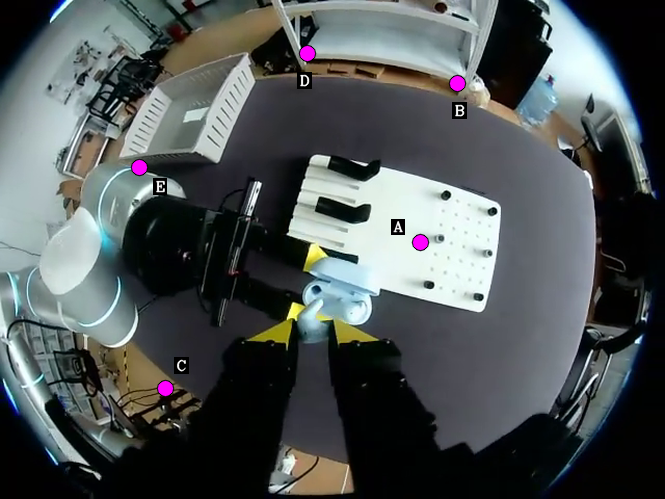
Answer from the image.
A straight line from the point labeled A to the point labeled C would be 57 in long.
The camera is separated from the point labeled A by 10 in.
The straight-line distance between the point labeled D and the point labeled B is 42 in.
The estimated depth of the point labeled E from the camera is 16 in.
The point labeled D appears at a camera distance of 43 in.
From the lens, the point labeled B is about 39 in away.
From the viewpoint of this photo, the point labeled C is 32 in away.
